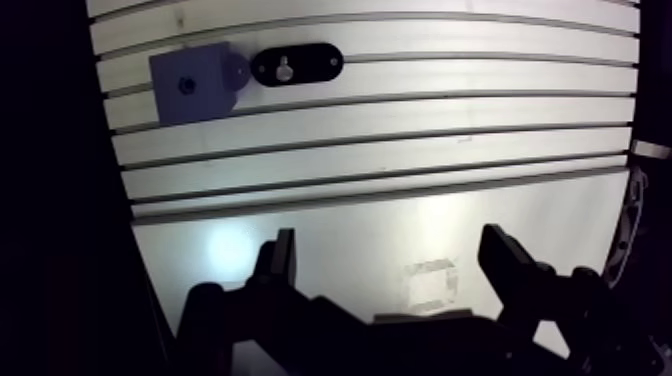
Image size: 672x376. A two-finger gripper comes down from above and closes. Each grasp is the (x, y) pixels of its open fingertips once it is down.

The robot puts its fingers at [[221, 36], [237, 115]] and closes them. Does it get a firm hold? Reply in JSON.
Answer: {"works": true}

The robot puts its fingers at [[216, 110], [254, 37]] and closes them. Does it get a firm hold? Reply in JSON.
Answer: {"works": false, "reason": "finger_hits_object"}

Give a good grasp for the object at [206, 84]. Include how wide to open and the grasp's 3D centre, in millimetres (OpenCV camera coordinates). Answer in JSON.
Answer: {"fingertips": [[221, 36], [236, 115]], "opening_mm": 88, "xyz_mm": [-99, -124, 389]}

